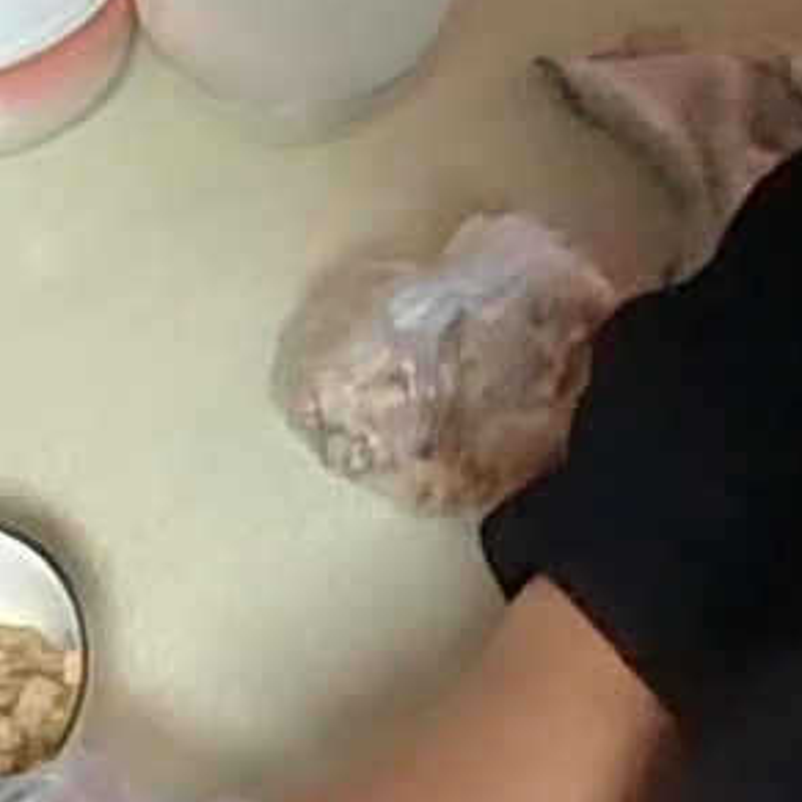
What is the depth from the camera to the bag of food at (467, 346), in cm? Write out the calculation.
Opposite edges: (273, 364), (588, 364)
Physical size across the line of sight: about 10.1 cm
Size in pixels = 588 - 273 = 315 px
Focal length: about 1640 px
Distance = focal length * physical size / size in pixels = 1640 * 10.1 / 315 = 52.6 cm
